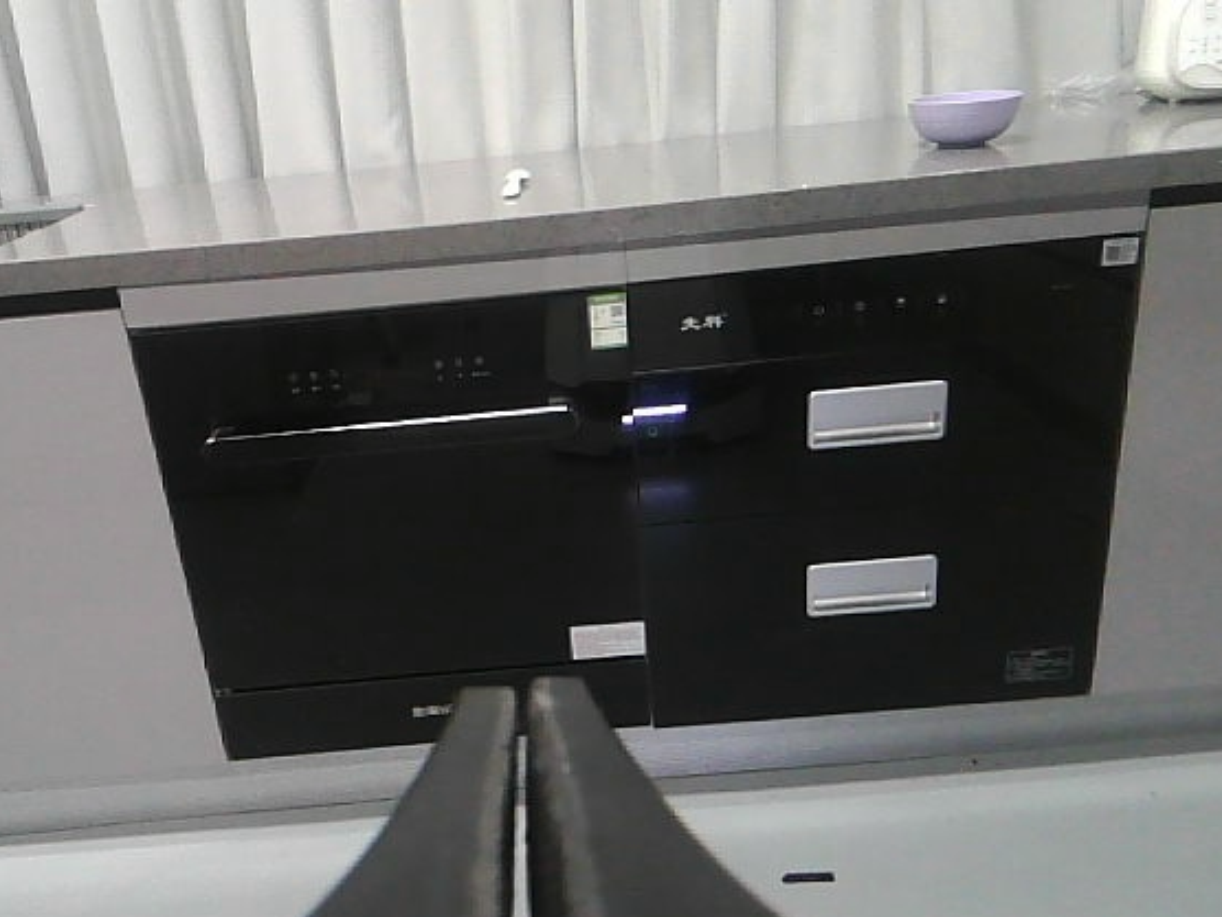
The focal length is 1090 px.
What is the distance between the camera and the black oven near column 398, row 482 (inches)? approx. 52.7 in
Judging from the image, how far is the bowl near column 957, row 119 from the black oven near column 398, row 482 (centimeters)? approx. 80.0 cm
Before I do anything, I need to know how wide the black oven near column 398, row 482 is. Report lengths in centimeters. approx. 56.5 cm
